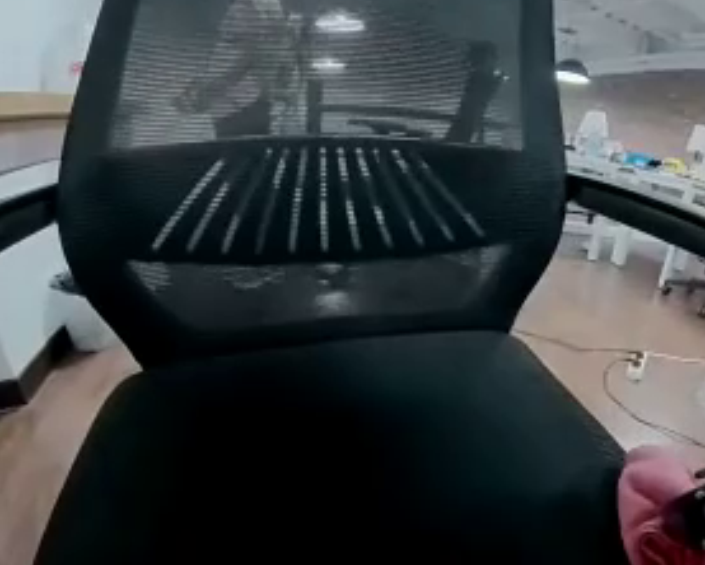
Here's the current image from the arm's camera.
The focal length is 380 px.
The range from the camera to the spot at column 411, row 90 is 0.397 metres.
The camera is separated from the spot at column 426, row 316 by 0.469 metres.
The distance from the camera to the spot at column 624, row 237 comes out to 2.420 metres.
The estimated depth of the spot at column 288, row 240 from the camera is 0.415 metres.
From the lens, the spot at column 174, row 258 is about 0.400 metres away.
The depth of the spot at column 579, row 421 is 0.303 metres.
